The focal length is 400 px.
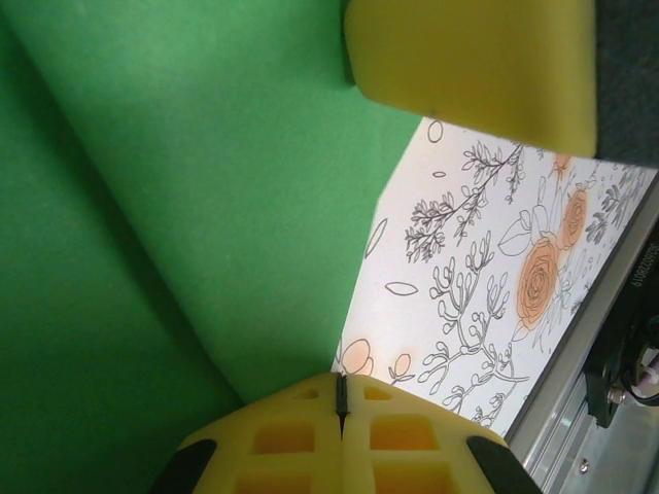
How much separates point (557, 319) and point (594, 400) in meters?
0.108

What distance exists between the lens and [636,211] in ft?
0.855

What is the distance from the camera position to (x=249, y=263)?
7.2 centimetres

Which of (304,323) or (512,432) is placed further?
(512,432)

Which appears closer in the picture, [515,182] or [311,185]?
[311,185]

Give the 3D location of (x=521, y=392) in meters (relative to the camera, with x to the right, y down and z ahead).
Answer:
(0.085, 0.065, 0.179)

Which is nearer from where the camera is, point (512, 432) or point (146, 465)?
point (146, 465)

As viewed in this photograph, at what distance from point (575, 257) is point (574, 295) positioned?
22mm

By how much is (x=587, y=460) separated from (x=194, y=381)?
32.0 centimetres

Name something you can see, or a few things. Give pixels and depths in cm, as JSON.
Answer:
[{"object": "sheet", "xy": [206, 206], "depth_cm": 6.4}]

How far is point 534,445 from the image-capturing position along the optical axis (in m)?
0.204

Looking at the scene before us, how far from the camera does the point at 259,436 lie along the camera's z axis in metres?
0.069

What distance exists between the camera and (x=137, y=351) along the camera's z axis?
0.064m

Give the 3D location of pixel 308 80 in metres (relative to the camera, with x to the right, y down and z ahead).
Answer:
(-0.004, -0.029, 0.070)

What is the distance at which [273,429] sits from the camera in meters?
0.070

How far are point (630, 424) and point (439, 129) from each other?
40.7 centimetres

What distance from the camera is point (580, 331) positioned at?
9.49 inches

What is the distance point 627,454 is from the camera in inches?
15.04
